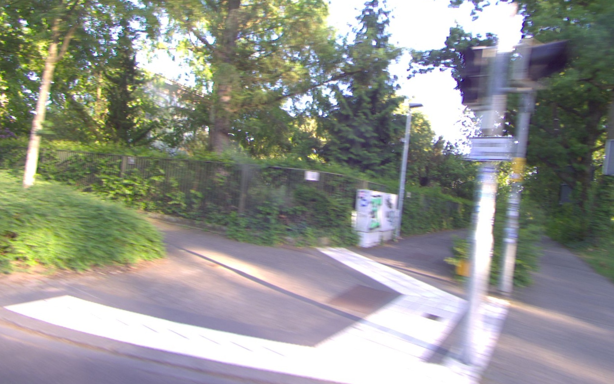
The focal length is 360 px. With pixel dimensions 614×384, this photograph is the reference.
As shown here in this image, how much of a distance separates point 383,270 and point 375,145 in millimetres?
12084

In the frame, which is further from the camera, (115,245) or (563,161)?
(563,161)

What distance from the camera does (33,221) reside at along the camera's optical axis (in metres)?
5.06

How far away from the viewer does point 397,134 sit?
56.9 feet

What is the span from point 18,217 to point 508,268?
7.42 meters

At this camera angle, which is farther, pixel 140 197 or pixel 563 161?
pixel 563 161

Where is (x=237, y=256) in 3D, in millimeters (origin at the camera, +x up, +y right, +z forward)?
(-1238, -1375, 7248)

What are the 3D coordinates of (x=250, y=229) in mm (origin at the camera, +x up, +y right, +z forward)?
(-882, -1351, 8888)

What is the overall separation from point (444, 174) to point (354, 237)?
37.9 m

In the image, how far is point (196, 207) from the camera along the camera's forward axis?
9.87 metres

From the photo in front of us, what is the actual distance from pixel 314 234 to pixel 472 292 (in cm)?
382

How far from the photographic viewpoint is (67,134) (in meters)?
19.0

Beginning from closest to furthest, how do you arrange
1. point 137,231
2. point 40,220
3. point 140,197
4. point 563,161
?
point 40,220
point 137,231
point 140,197
point 563,161

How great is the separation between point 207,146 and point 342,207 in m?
18.9

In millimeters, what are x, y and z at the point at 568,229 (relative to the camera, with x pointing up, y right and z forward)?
(-1906, 13831, 18569)

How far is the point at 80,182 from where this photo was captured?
13083 mm

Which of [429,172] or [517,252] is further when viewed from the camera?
[429,172]

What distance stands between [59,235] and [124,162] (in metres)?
7.11

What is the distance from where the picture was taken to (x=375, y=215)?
32.1 ft

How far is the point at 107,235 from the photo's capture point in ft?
18.5

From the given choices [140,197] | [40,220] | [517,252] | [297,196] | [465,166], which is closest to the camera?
[40,220]

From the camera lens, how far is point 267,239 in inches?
339

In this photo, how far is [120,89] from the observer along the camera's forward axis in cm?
1701
